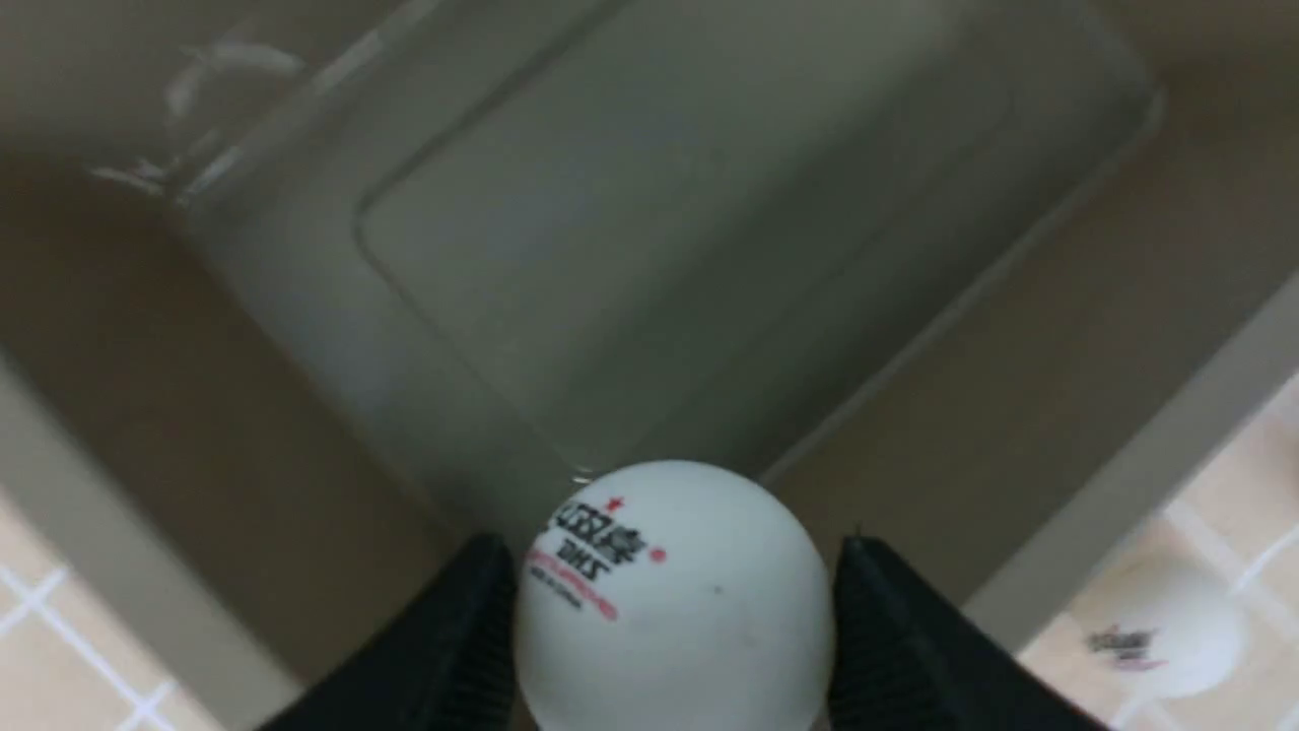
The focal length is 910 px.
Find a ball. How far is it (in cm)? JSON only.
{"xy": [674, 615], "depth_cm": 9.5}
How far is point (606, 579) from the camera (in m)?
0.098
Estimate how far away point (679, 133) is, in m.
0.253
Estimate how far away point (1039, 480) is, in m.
0.176
